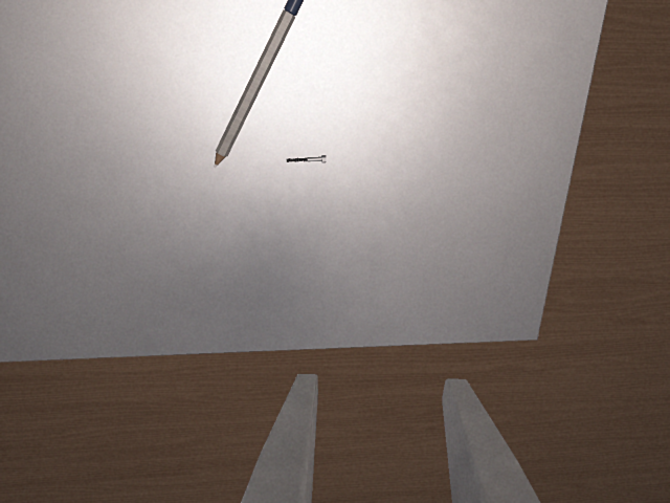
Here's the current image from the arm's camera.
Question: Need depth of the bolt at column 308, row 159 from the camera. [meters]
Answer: It's roughly 0.353 m from the lens.

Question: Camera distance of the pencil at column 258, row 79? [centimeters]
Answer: About 32.5 cm from the camera.

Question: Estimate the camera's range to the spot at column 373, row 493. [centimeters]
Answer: Its depth is about 179.2 cm.

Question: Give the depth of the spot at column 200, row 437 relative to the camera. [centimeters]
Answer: Around 161.9 cm.

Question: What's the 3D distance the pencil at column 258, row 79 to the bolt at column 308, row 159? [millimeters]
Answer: 61 mm

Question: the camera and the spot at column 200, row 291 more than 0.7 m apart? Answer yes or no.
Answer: No.

